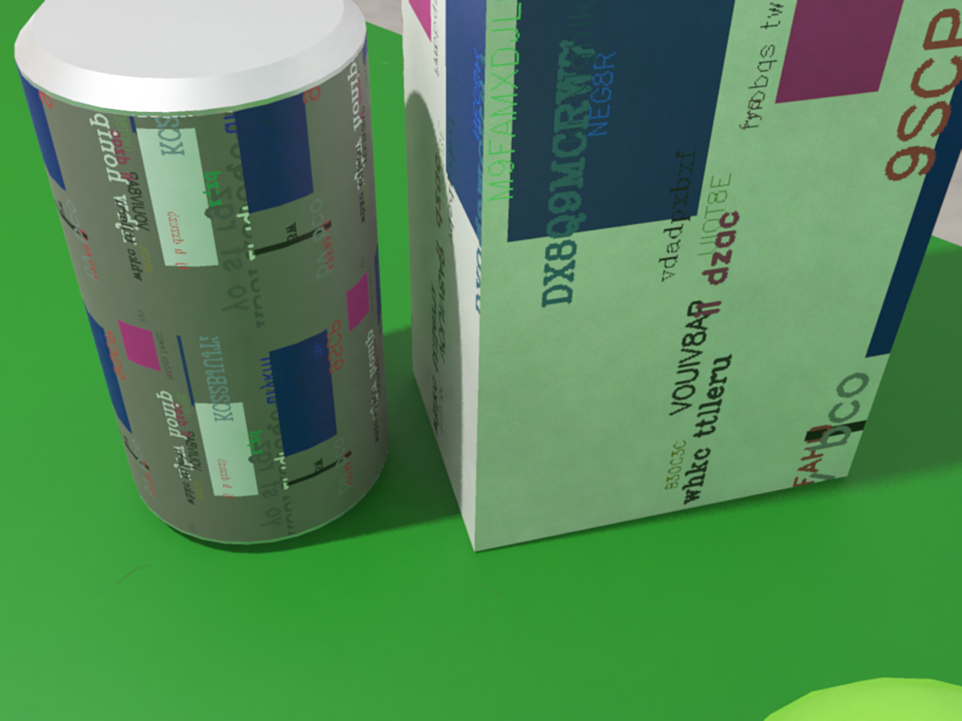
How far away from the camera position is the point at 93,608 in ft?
0.81

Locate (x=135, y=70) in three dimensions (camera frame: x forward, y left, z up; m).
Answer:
(0.185, 0.059, 0.050)

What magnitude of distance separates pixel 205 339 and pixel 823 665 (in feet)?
0.50

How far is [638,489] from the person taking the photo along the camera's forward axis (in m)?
0.26

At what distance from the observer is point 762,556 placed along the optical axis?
26.2cm

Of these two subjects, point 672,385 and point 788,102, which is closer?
point 788,102

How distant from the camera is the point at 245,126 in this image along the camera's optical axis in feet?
0.61

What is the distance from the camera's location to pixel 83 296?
0.23m

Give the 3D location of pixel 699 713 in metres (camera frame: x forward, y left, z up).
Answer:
(0.229, -0.047, -0.075)

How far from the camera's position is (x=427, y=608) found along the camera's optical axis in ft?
0.81

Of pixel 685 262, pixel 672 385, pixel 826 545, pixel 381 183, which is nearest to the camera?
pixel 685 262

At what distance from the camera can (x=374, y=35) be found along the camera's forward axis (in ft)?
1.59

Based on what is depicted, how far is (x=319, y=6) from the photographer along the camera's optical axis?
20.7 cm

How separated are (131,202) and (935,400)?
0.23 metres

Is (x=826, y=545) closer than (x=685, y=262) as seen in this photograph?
No

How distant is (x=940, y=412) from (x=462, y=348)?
15.1 centimetres

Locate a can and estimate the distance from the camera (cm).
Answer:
(222,247), 20.1 cm

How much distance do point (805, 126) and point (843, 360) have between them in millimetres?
69
